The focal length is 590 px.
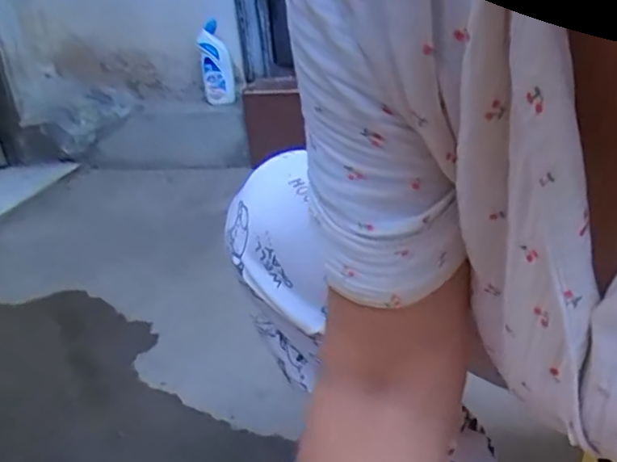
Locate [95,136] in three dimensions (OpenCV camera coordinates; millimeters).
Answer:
(-603, -269, 1677)

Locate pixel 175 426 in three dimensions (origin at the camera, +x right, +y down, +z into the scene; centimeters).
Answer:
(-18.6, 27.4, 82.8)

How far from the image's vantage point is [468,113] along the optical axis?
225 millimetres

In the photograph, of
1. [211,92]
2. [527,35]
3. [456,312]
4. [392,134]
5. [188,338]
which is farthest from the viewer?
[211,92]

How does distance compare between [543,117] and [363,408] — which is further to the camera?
[363,408]

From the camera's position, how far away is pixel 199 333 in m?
1.014

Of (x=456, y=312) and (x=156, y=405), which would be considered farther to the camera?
(x=156, y=405)

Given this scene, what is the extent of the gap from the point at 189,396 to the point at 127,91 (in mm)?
1084

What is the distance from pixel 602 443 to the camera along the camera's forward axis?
259 mm

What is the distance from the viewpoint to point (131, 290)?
1167mm

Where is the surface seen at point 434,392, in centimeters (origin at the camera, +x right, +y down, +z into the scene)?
(6.9, 8.8, 32.3)

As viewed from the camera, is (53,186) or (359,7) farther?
(53,186)

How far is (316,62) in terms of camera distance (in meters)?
0.255

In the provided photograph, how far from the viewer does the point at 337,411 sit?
1.099ft

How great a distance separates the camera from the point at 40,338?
1065 mm

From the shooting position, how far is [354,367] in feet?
1.094

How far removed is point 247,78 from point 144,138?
13.35 inches

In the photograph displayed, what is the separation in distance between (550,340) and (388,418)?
108 millimetres

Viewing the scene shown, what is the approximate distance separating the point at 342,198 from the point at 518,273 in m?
0.085

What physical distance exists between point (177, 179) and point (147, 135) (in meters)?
0.173

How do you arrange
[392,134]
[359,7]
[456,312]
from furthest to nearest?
[456,312]
[392,134]
[359,7]

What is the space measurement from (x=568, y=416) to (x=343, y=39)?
0.191 metres

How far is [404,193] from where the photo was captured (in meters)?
0.271
